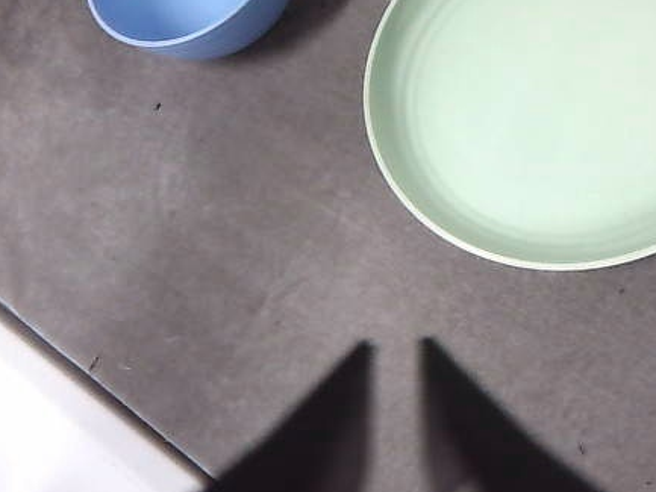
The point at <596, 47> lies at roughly 33.0 cm from the camera.
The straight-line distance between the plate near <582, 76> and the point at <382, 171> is 11.2 cm.
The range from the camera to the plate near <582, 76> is 33.0 cm.
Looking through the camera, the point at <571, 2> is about 34.1 cm away.
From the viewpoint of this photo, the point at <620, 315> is 30.2 cm away.
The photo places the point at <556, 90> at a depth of 33.4 cm.
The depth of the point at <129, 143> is 44.5 cm.
